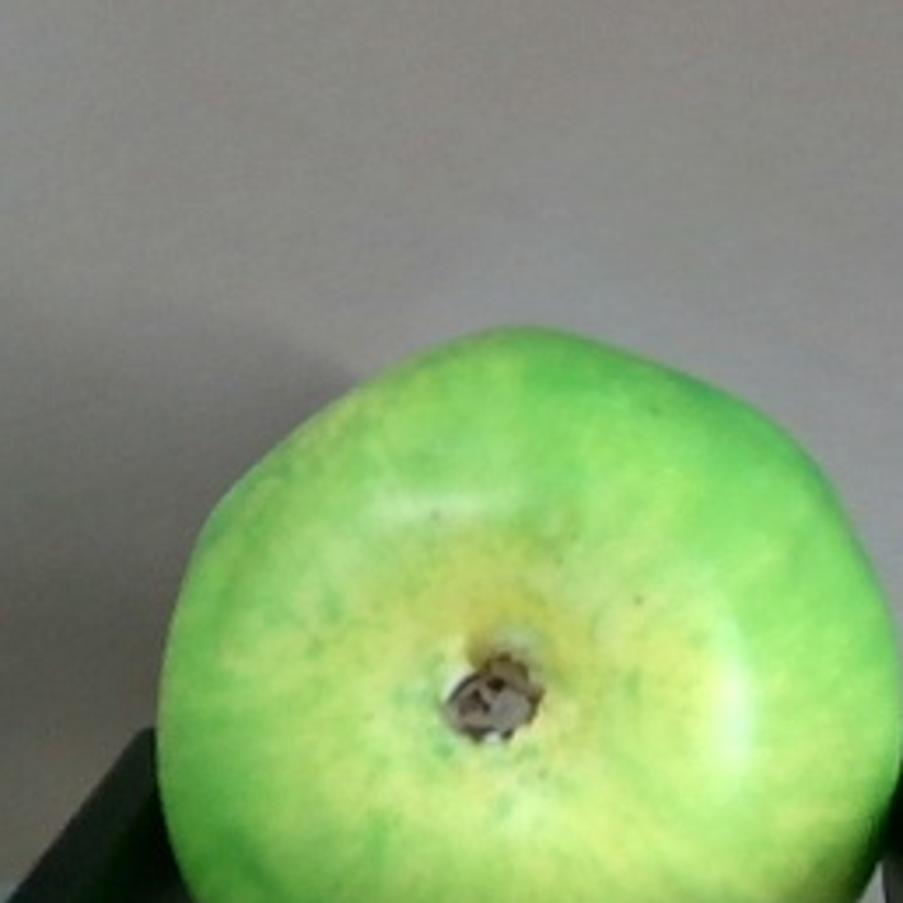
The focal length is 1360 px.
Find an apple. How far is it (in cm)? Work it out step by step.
Pixel: (537, 698)
Endpoints: (182, 594), (878, 842)
Span in pixels = sqrt((878 - 182)**2 + (842 - 594)**2) = 739 px
True span ~ 7.2 cm
Distance from the camera = focal length * true span / span in pixels = 1360 * 7.2 / 739 = 13.3 cm
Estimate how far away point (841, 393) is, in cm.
28.3
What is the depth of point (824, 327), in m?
0.286
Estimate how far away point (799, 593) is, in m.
0.130
